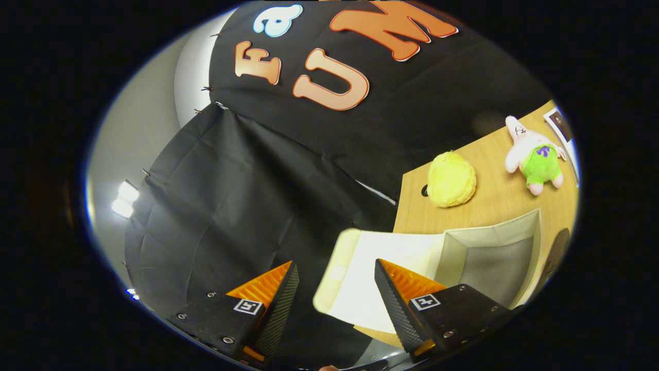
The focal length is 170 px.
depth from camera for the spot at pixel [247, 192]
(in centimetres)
75 centimetres
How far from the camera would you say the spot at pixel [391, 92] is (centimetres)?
48 centimetres
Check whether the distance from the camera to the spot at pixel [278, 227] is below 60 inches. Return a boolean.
true
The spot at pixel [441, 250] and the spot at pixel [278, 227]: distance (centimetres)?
69 centimetres
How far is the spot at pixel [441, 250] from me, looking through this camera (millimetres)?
234 millimetres
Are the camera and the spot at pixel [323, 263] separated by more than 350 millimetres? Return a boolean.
true
